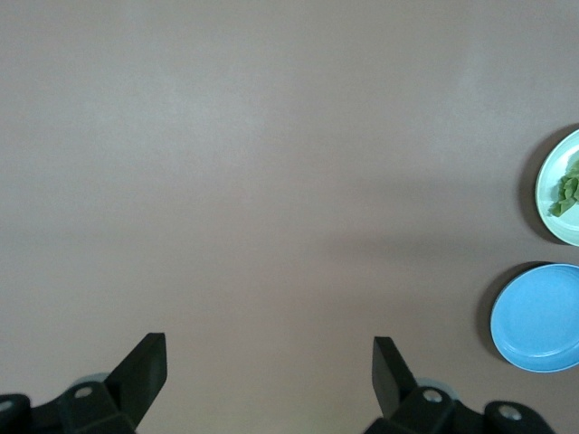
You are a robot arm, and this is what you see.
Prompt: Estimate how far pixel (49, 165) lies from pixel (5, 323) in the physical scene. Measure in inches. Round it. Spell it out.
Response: twelve inches

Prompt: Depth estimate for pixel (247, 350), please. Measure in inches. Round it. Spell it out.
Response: twenty-five inches

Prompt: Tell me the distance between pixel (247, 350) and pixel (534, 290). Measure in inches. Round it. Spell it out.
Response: twenty inches

